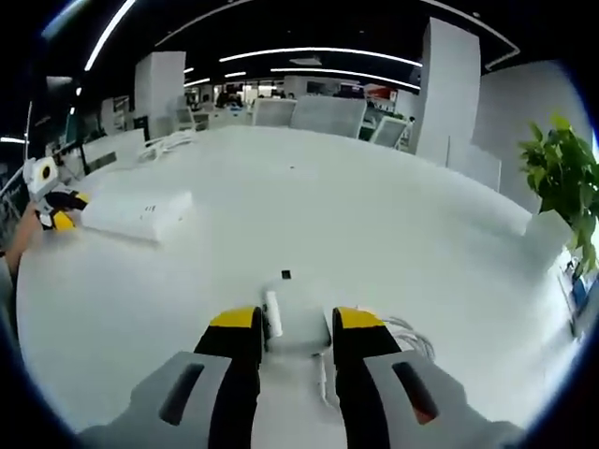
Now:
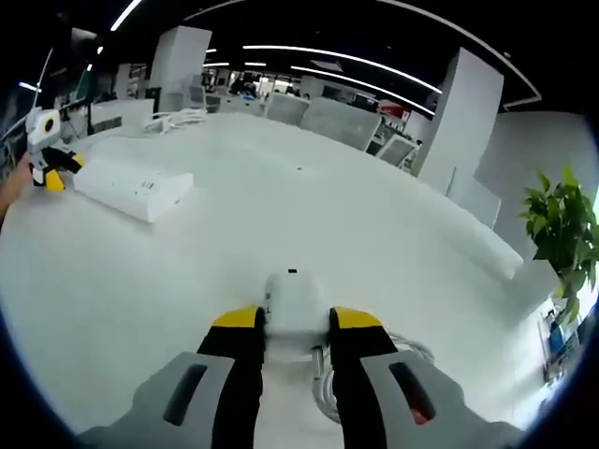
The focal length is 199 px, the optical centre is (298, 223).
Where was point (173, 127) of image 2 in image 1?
[166, 152]
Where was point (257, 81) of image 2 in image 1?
[241, 91]
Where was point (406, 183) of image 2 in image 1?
[402, 163]
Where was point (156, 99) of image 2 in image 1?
[145, 128]
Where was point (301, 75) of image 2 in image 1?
[283, 76]
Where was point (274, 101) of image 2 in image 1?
[261, 107]
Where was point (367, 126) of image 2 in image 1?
[355, 113]
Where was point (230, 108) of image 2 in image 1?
[219, 123]
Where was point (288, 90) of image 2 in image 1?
[273, 93]
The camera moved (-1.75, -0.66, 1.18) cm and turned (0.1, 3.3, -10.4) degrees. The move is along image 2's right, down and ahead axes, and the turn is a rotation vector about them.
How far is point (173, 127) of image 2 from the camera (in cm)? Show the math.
Same point in image 1: (166, 152)
Lens distortion: too large to triangulate
Estimated depth ≈ 44.8 cm
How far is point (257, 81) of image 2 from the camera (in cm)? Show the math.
Same point in image 1: (241, 91)
Lens distortion: too large to triangulate
Estimated depth ≈ 392.9 cm
